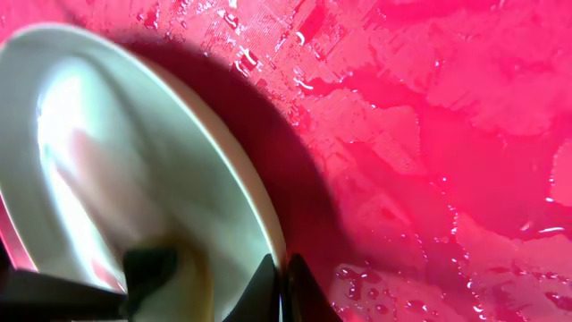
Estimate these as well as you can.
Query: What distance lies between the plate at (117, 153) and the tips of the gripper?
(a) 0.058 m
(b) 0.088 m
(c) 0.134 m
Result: b
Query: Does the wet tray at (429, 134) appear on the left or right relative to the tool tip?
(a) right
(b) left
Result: a
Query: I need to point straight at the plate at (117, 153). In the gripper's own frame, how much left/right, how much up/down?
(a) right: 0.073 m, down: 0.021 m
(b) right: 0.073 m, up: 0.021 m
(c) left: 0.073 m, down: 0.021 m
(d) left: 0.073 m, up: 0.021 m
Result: d
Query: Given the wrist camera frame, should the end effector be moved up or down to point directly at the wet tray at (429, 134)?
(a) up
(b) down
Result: a
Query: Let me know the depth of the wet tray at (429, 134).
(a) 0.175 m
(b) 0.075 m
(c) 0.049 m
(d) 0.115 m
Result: b
